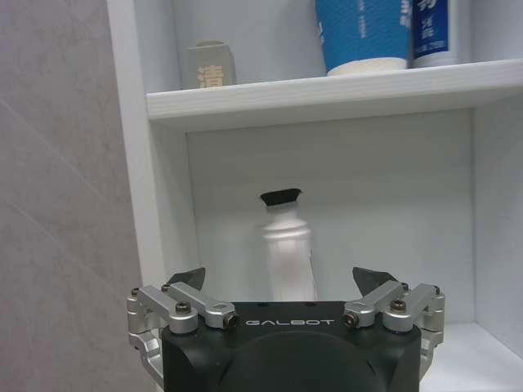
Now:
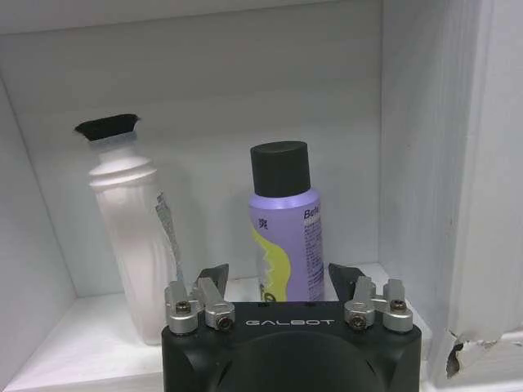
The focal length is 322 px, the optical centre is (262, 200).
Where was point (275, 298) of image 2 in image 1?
hidden
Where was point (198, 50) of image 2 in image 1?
[329, 143]
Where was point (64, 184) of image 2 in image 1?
[214, 238]
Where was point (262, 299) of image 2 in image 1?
hidden
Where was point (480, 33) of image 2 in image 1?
out of view
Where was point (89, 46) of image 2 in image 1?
[251, 139]
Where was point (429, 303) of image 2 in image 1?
out of view
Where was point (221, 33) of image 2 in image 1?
[346, 132]
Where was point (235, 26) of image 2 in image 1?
[357, 128]
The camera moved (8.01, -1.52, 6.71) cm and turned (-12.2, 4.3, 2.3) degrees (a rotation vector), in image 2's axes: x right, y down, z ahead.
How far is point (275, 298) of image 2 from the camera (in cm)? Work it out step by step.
Same point in image 1: hidden, so can't triangulate
Depth ≈ 19.4 cm
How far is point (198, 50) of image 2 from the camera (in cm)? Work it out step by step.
Same point in image 1: (329, 143)
Lens distortion: small
Corrected for the turn = (329, 143) rotated by (12.2, -4.3, -2.3) degrees = (304, 67)
Shift in x = 304 − 198 = 106 px
Pixels from centre = 304 − 262 = 42 px
Depth = (focal length × move right − pixels from centre × move ahead) ÷ shift = (322 × 8.01 − 42 × 6.71) ÷ 106 = (2579.22 − 281.82) ÷ 106 = 2297.4 ÷ 106 = 21.7 cm
